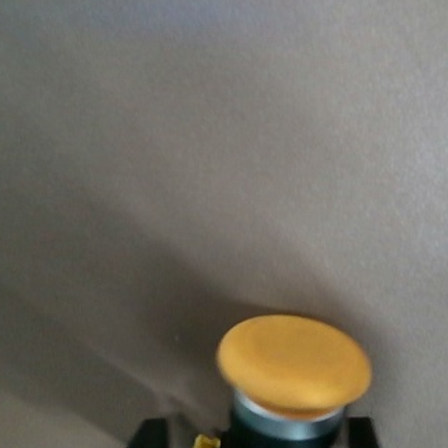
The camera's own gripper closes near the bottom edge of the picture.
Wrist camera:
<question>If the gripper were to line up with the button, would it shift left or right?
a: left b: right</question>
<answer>b</answer>
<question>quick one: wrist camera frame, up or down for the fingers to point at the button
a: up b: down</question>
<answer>a</answer>
